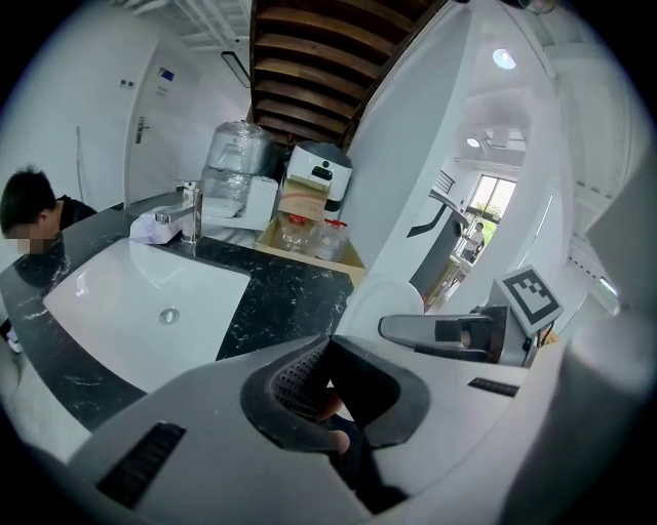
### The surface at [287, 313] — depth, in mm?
297mm

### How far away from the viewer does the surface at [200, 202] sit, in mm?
327mm

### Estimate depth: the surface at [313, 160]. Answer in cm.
107.0cm

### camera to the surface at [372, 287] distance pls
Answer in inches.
6.8in

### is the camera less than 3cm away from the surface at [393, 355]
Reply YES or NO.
NO

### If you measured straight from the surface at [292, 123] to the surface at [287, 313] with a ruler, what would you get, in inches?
95.6in

